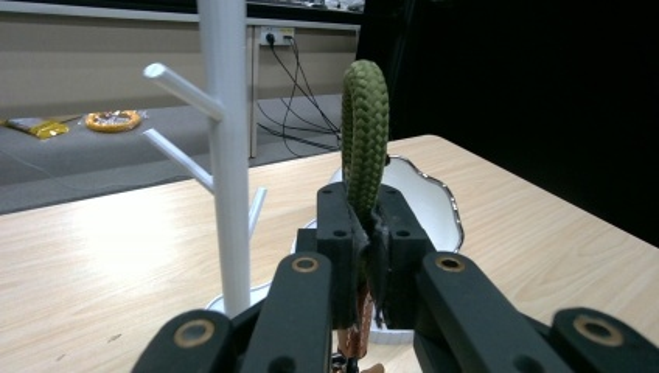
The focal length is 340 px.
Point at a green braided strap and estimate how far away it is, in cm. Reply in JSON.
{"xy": [364, 108], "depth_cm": 8.2}
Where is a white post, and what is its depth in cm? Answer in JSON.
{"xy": [223, 25], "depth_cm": 14.5}
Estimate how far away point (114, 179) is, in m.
1.52
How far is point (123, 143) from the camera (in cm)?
180.5
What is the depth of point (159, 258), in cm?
32.6
